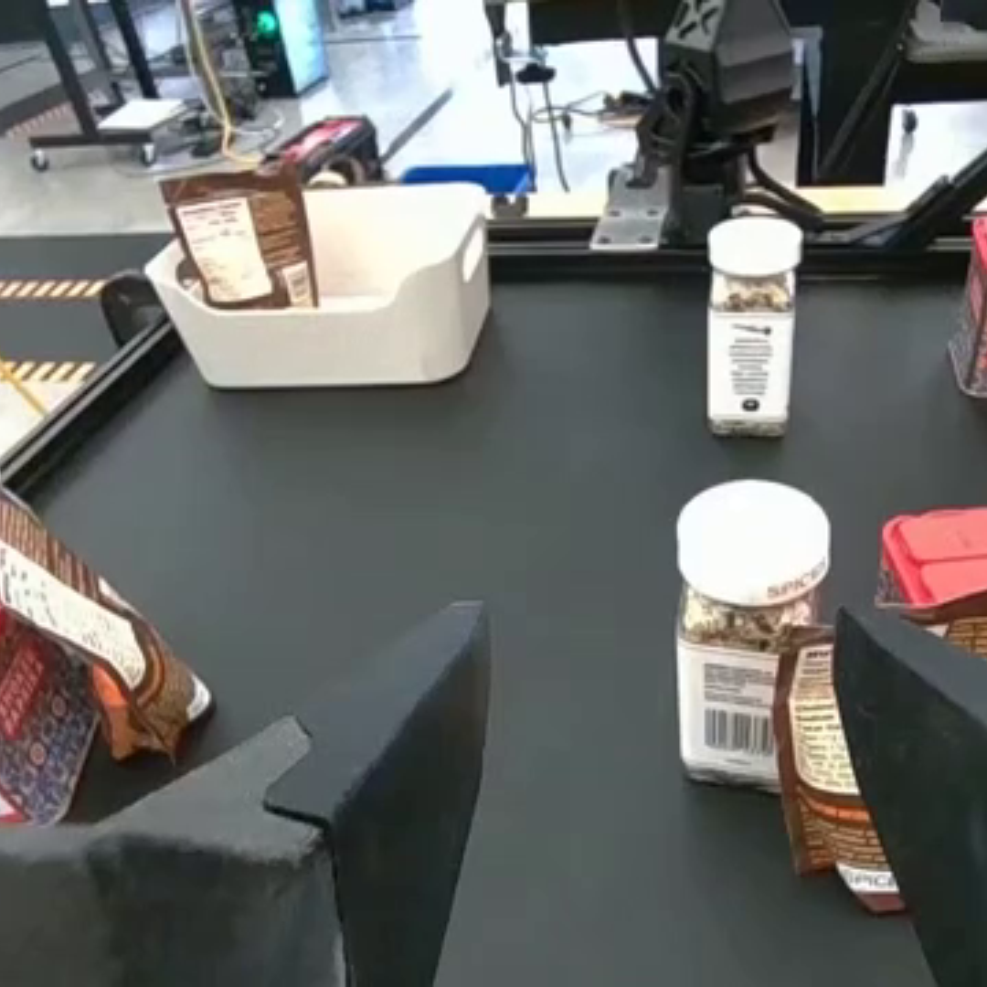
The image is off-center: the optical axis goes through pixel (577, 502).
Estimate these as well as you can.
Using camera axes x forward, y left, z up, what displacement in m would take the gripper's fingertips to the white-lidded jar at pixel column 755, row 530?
[0.156, -0.043, 0.011]

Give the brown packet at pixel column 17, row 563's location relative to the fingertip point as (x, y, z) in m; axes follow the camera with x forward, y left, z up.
[0.192, 0.201, -0.002]

